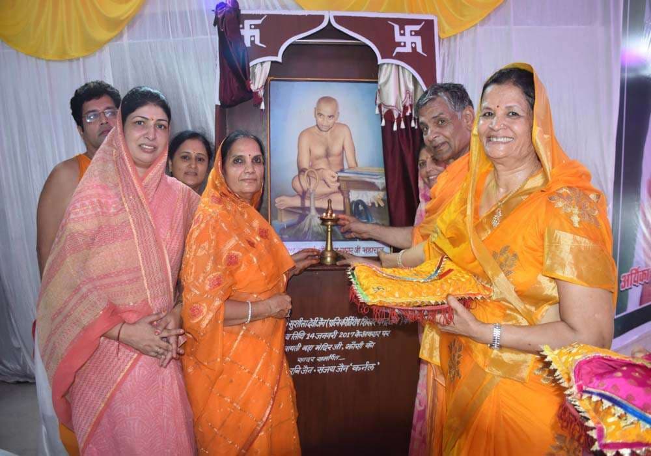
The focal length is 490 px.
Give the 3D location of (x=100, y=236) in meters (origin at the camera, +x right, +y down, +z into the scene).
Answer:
(-0.96, 0.03, 2.07)

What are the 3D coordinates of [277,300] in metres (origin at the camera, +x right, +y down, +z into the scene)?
(-0.24, 0.37, 2.44)

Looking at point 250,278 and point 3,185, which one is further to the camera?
point 3,185

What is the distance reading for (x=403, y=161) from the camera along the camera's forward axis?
4.02 meters

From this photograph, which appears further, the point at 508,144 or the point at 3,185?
the point at 3,185

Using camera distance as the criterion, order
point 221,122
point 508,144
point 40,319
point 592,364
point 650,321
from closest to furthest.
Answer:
point 592,364 → point 508,144 → point 40,319 → point 221,122 → point 650,321

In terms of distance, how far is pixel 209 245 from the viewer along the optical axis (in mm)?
2234

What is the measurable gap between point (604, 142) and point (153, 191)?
4.01 metres

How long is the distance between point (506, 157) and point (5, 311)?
4.64m

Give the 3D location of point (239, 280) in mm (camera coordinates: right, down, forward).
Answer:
(-420, 255, 2361)

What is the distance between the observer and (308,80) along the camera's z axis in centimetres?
401

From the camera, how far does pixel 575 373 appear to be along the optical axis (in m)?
1.17

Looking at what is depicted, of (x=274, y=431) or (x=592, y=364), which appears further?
(x=274, y=431)

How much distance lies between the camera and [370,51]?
4.06 metres

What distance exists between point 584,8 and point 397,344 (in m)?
3.52

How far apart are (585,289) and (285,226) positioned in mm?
2796

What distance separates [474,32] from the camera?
165 inches

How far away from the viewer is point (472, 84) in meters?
4.20

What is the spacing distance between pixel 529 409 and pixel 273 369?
1200 millimetres

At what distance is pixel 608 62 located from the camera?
4359 millimetres

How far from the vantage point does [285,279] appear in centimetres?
262

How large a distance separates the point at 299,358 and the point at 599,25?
12.9 feet

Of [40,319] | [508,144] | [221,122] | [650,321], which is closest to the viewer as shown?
[508,144]
